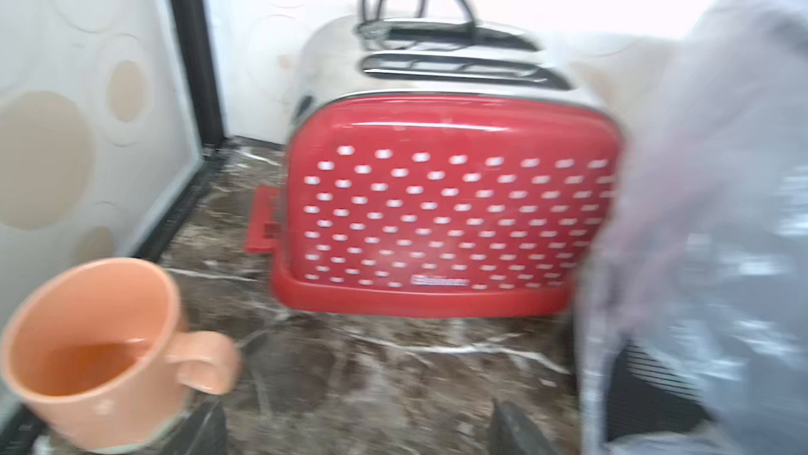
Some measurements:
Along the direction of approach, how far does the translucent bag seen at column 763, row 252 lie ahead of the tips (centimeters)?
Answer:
That'd be 6.0 cm.
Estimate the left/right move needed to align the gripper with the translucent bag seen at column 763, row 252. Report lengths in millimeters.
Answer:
That's 150 mm right.
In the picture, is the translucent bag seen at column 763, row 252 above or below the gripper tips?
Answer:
In the picture, the translucent bag seen at column 763, row 252 is above the gripper tips.
